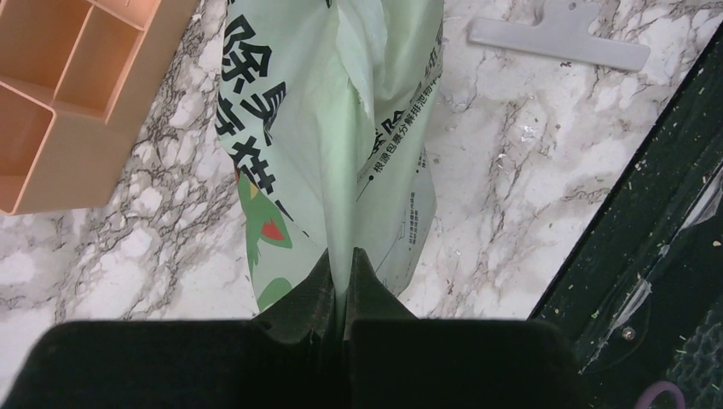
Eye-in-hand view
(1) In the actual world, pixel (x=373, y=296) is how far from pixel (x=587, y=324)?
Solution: They're about 327 millimetres apart.
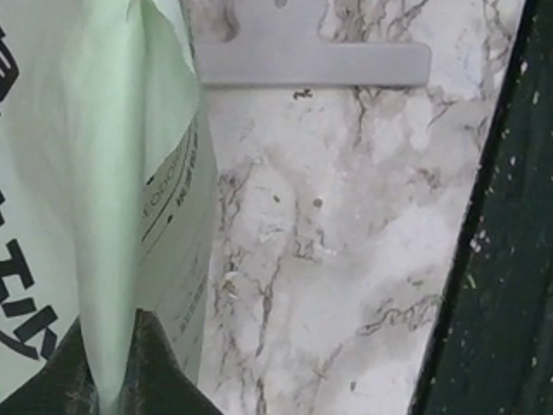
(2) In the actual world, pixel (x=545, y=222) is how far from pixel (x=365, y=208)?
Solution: They're about 89 millimetres apart.
